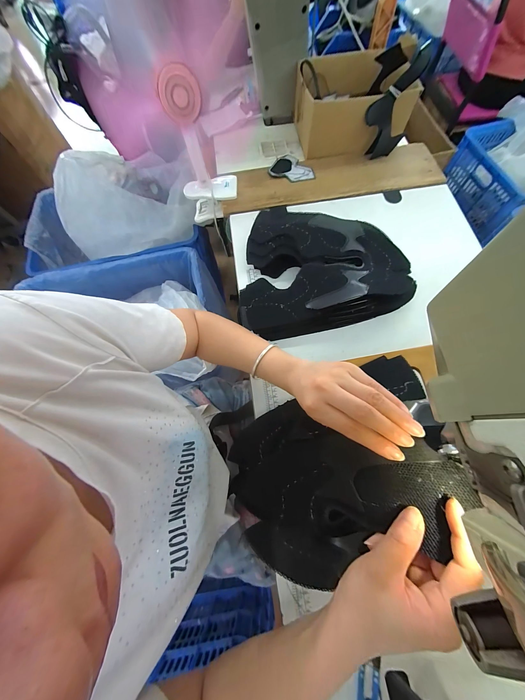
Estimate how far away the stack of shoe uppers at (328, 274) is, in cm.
47.2
